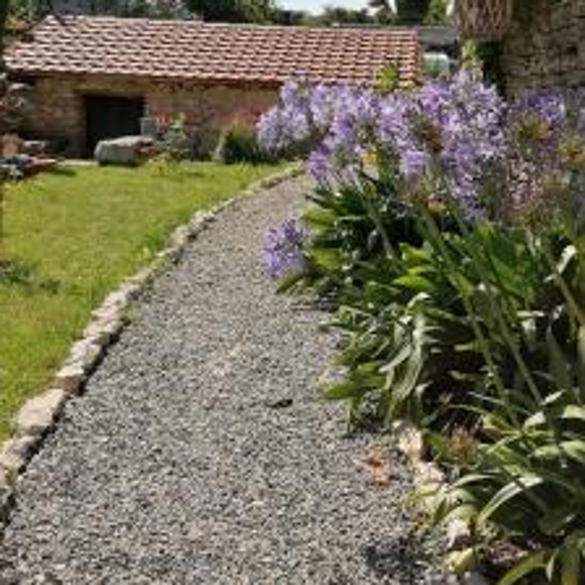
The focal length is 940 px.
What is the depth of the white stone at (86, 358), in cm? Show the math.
Edge pixels: (103, 329), (73, 378)
True span ≈ 31.6 cm
Apparent span = sqrt((103 - 73)^2 + (378 - 329)^2) = 57 px
Distance = focal length * true span / apparent span = 940 * 31.6 / 57 = 521.1 cm
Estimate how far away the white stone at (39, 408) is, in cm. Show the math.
Edge pixels: (60, 389), (20, 435)
True span ≈ 28.2 cm
Apparent span = sqrt((60 - 20)^2 + (435 - 389)^2) = 61 px
Distance = focal length * true span / apparent span = 940 * 28.2 / 61 = 434.6 cm
